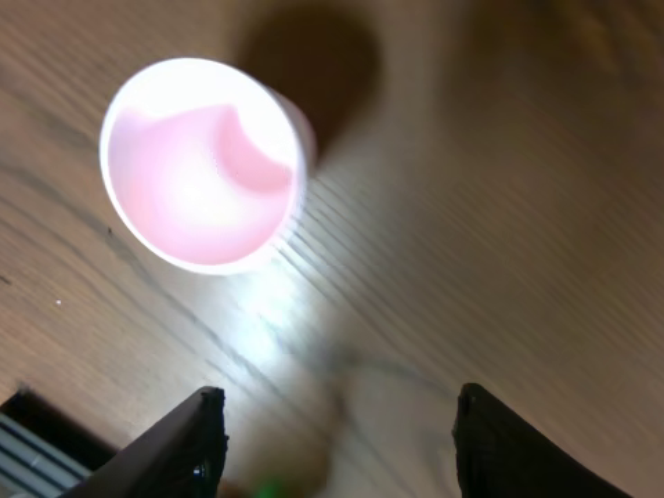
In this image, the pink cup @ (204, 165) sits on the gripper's left.
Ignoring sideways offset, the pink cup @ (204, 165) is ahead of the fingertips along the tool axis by 6 inches.
